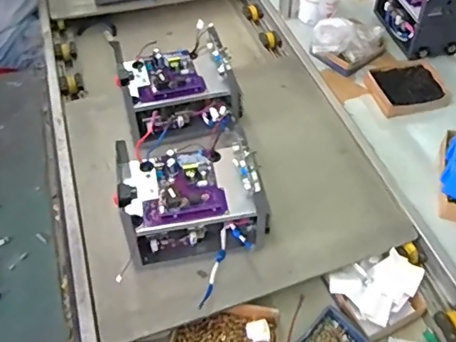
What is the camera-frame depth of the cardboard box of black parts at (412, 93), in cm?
123.5
